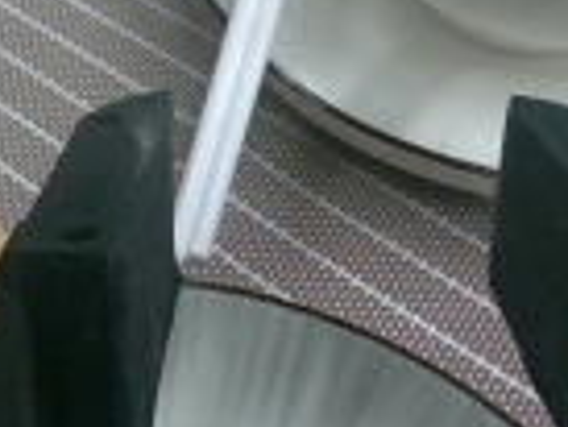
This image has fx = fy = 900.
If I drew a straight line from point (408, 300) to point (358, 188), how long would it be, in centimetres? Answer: 3.0 centimetres
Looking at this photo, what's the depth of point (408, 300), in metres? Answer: 0.196 metres
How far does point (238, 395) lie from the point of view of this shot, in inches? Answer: 6.0 inches
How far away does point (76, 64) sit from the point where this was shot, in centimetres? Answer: 22.5 centimetres
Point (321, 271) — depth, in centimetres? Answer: 19.8 centimetres
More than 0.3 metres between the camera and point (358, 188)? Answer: Nope
